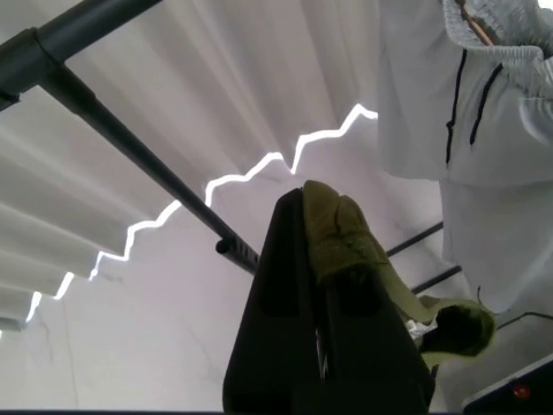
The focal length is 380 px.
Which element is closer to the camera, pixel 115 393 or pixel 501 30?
pixel 501 30

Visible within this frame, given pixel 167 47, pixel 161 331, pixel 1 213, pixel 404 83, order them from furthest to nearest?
pixel 161 331, pixel 1 213, pixel 167 47, pixel 404 83

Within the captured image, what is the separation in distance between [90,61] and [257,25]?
17.17 inches

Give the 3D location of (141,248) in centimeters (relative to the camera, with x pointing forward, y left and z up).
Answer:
(155.6, 56.9, -17.3)

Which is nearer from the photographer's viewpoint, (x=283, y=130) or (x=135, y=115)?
(x=135, y=115)

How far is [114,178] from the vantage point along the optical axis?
1232mm

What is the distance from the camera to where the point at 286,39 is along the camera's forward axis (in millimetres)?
1080

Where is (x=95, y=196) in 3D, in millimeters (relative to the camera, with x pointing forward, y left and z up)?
(1266, 623, 37)

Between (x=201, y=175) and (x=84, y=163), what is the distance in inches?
16.49

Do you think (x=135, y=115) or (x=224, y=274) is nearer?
(x=135, y=115)

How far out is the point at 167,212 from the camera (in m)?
1.527

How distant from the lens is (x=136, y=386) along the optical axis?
1303 millimetres

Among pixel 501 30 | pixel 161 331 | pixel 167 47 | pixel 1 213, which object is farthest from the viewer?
pixel 161 331

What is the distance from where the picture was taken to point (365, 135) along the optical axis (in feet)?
4.804

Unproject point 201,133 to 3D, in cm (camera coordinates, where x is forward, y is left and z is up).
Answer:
(124.2, 25.2, 24.8)

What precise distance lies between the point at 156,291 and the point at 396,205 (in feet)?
3.156

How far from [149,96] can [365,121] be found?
846 mm

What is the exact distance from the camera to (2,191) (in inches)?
42.13

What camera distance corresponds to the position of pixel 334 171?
1.438m

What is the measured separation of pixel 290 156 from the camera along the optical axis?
1492 millimetres

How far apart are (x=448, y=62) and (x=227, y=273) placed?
1.100m

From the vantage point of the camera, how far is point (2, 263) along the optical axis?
128.7 centimetres

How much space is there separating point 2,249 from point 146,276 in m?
0.498
